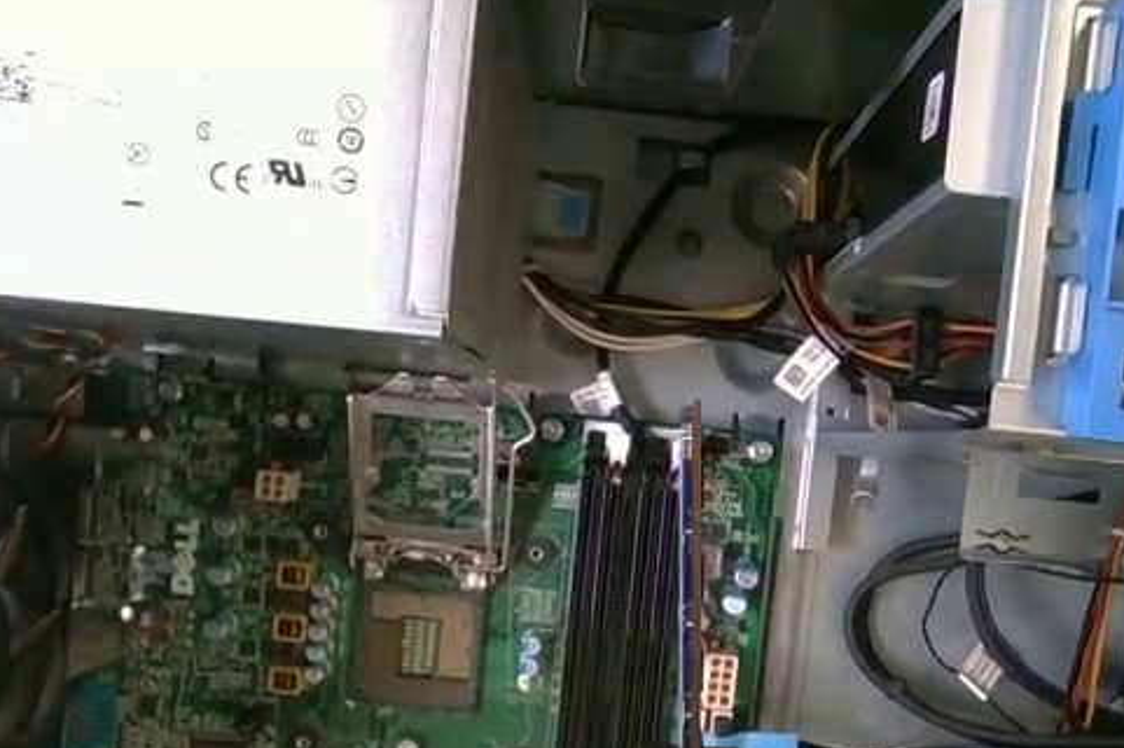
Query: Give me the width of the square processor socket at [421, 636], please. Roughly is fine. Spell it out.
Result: four centimetres
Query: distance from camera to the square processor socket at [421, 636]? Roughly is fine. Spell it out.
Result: thirty-two centimetres
